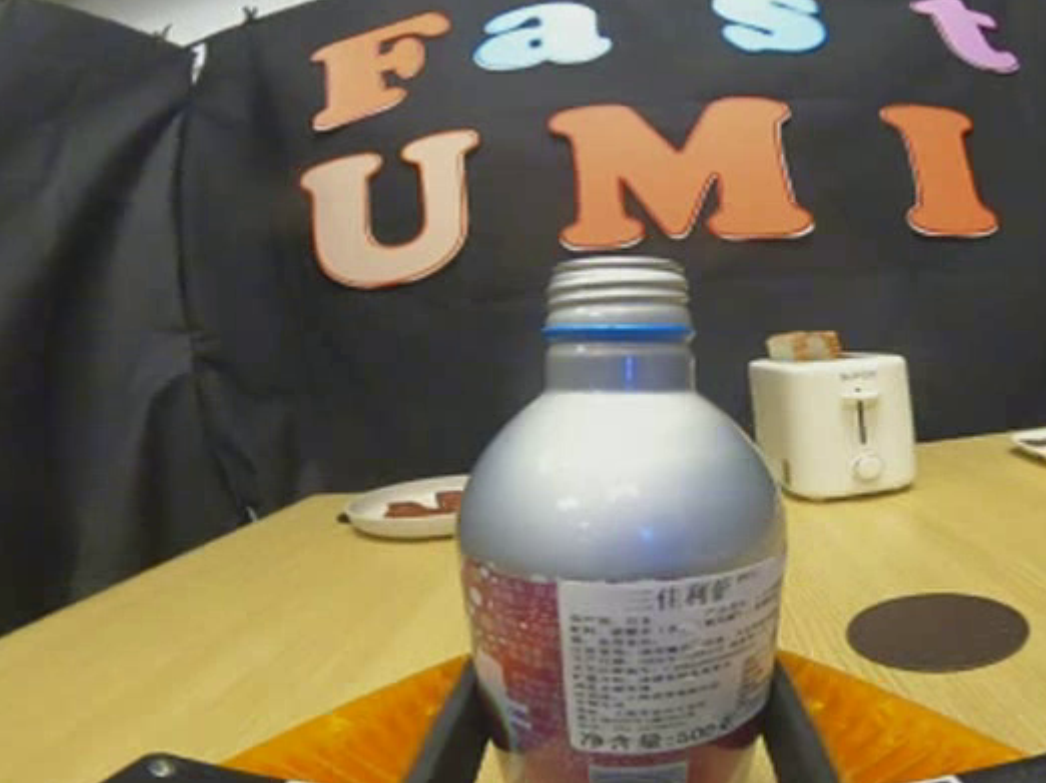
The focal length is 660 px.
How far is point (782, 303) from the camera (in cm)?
90.1
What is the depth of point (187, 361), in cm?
94.1
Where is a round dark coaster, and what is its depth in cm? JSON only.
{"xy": [914, 633], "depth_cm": 27.9}
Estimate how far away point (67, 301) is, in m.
0.758
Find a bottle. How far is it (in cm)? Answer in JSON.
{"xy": [620, 517], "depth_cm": 10.2}
